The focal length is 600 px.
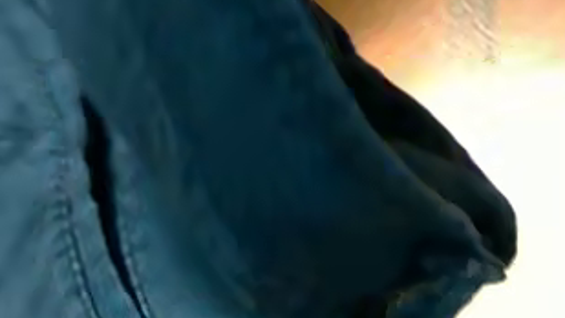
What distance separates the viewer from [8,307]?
243mm

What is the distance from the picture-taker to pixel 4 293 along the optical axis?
242 millimetres

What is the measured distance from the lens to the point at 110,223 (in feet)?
0.70

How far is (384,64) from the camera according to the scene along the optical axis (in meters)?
0.17

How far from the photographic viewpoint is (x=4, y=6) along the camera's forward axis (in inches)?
8.09

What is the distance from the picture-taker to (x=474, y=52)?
16.2 centimetres

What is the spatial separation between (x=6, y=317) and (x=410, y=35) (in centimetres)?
18.6

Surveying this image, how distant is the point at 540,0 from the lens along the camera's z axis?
151 mm

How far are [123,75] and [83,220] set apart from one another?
55mm

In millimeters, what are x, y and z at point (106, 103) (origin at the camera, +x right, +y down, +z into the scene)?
(-55, -18, 203)

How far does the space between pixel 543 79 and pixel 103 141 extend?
0.14 metres

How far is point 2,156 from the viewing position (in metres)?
0.23

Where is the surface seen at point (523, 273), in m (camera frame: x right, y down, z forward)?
(0.079, 0.037, 0.184)

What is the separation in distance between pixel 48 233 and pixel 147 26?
0.09 metres

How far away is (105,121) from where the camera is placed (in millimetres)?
205

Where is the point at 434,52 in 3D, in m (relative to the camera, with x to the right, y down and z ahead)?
(0.044, -0.031, 0.166)
